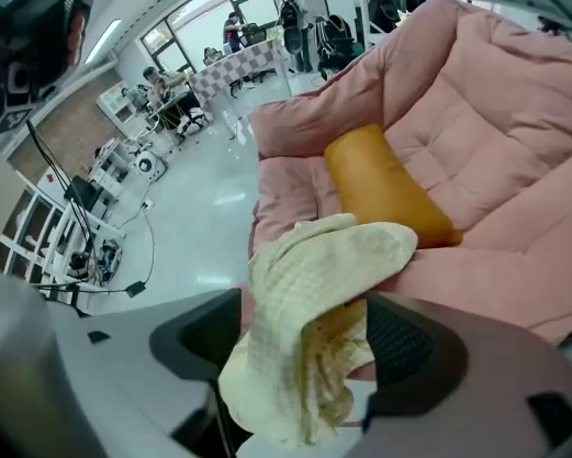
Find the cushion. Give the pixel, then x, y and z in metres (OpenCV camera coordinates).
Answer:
(383, 189), at (0.166, -0.065, 0.247)

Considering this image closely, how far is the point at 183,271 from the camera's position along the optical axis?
3.362ft

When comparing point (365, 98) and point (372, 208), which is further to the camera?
point (365, 98)

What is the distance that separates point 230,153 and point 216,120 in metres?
0.378

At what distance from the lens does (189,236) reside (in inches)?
45.70

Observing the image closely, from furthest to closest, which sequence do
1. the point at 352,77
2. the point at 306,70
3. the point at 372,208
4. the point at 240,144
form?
the point at 306,70 > the point at 240,144 > the point at 352,77 > the point at 372,208

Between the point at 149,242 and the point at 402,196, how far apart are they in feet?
5.829

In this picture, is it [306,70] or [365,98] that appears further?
[306,70]

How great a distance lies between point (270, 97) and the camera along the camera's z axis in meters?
2.072

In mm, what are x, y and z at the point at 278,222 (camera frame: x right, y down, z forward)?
(-20, -17, 434)

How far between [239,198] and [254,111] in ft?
2.625

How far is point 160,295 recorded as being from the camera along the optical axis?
3.246 ft

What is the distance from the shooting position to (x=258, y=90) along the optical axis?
238.4 centimetres

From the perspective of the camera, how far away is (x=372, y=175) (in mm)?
270

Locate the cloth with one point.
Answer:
(311, 320)

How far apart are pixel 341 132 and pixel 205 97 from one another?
5.053ft

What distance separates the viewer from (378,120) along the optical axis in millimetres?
360

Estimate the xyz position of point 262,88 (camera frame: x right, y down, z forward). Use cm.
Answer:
(-47.7, -253.1, 239.0)

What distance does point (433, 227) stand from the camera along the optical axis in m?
0.192
